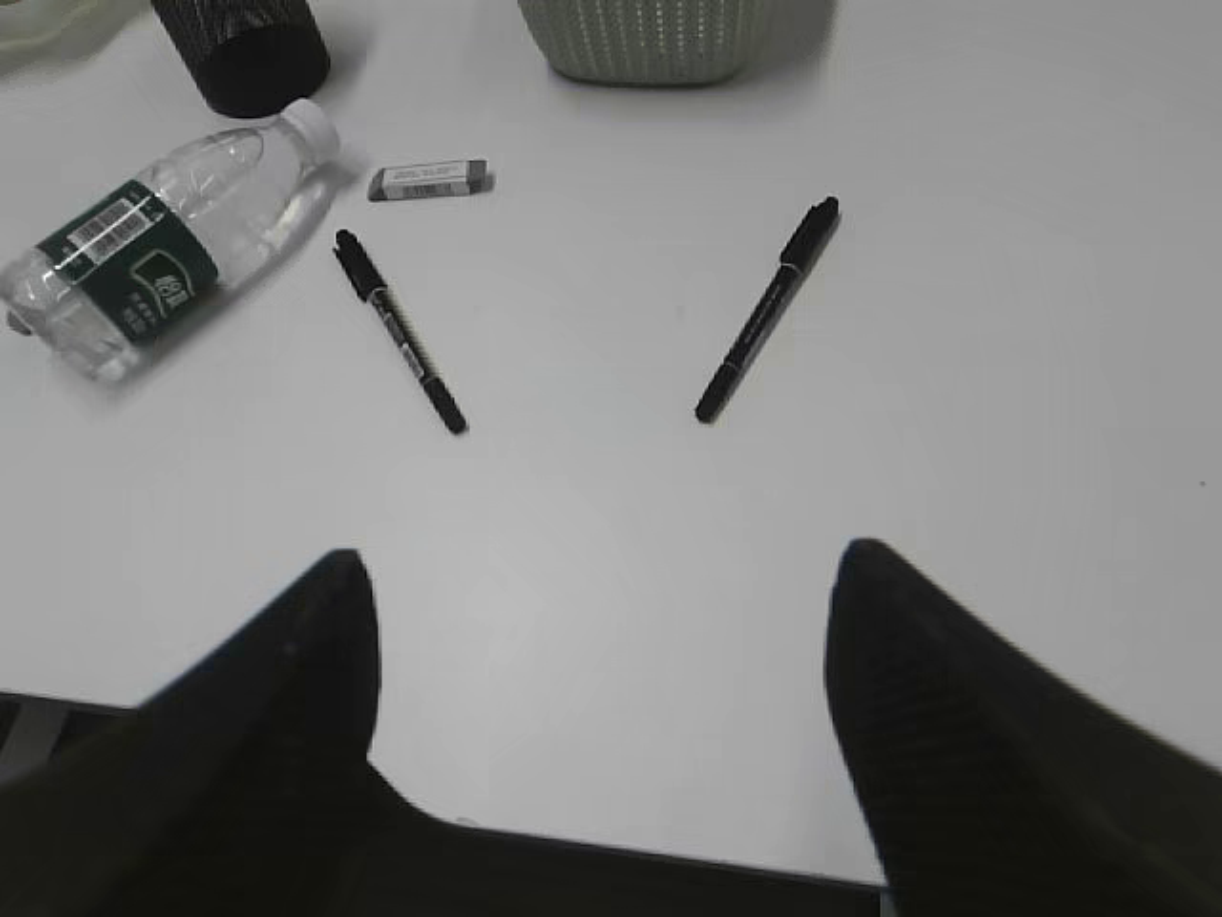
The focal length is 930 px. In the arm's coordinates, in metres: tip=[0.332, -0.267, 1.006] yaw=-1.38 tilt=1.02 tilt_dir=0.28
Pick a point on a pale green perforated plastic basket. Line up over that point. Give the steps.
Pale green perforated plastic basket: at (652, 39)
Where the gripper would land: (691, 885)
Offset right in the image ~ 0.006 m, after correcting for the viewing angle (in raw pixels, the point is left of the landing spot)
Offset up in the image ~ 0.387 m
Image right, in the arm's axes = (cos(yaw), sin(yaw)) = (cos(-1.38), sin(-1.38)) = (0.190, -0.982)
Image up, in the arm's axes = (-sin(yaw), cos(yaw)) = (0.982, 0.190)
Move = offset right * image right + offset up * image up = 0.006 * (0.190, -0.982) + 0.387 * (0.982, 0.190) = (0.381, 0.068) m
New position = tip + move = (0.332, -0.267) + (0.381, 0.068) = (0.713, -0.199) m
Length of the move = sqrt(0.381**2 + 0.068**2) = 0.387 m
Lined up before moving (within 0.02 m)? 0.387 >= 0.02, so no
